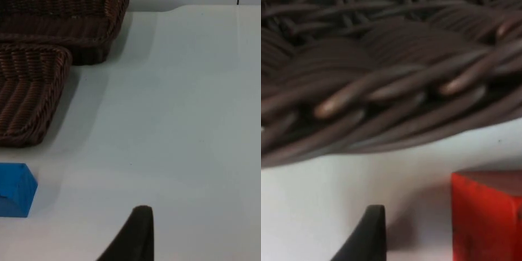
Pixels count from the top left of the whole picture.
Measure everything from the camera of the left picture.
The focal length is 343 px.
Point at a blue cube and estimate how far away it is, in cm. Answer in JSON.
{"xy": [8, 190], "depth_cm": 40.0}
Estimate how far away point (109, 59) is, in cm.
62.7
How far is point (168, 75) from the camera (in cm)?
59.3
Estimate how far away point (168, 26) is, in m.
0.688
